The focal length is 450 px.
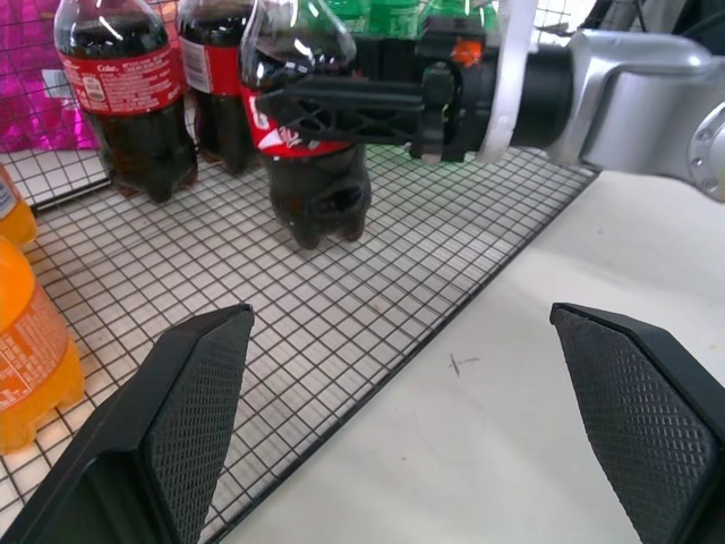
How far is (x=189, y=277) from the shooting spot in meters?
0.274

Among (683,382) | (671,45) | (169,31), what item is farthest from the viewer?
(169,31)

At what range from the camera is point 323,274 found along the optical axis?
11.11 inches

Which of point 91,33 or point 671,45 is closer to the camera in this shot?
point 671,45

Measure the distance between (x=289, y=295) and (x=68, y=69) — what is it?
0.176 meters

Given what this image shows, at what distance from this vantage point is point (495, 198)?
352 millimetres

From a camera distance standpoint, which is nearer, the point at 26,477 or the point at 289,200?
the point at 26,477

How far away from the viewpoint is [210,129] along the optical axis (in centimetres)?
31.3

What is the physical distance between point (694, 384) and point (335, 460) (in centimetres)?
16.0

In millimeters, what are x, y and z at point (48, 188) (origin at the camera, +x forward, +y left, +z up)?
(324, 228, 62)

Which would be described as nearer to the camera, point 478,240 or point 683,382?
point 683,382

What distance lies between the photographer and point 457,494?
19.1cm

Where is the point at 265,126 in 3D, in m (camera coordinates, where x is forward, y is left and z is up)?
(0.222, 0.047, 0.073)

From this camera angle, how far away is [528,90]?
195 mm

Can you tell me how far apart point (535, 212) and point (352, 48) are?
192mm

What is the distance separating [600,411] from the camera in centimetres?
8.4

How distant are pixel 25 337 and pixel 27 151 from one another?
0.261 m

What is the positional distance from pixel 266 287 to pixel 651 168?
20.8 centimetres

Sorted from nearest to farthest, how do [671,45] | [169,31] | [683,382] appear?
[683,382], [671,45], [169,31]

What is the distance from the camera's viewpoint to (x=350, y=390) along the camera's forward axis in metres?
0.224

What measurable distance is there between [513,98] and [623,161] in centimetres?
5.8

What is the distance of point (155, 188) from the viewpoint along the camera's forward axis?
298mm

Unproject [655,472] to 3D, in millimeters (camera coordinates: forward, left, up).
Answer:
(69, -46, -31)
